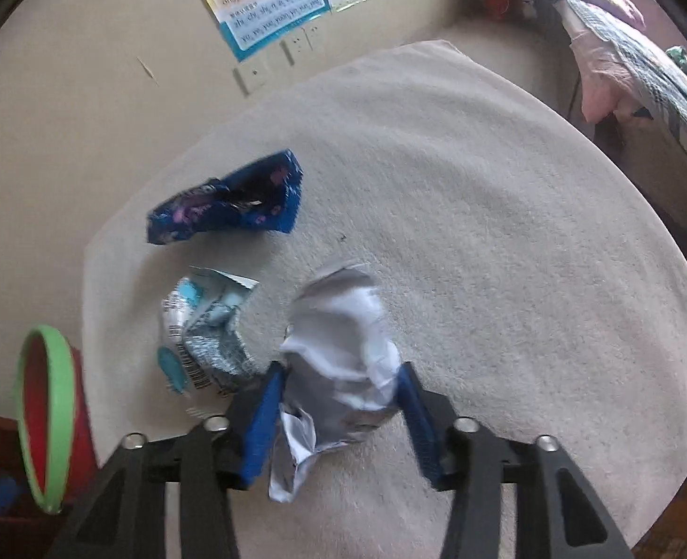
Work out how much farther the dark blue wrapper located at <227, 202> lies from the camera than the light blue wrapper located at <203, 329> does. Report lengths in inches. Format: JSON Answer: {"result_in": 1.4}
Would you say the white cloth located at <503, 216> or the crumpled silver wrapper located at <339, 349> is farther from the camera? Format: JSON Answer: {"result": "white cloth"}
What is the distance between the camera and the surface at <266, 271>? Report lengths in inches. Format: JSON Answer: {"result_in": 7.2}
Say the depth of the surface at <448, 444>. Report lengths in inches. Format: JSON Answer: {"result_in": 2.7}
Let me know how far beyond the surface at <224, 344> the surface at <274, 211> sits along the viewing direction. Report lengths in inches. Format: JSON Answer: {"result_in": 1.5}
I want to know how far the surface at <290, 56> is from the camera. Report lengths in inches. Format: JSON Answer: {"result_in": 24.4}
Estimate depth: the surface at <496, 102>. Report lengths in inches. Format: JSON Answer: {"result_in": 8.2}
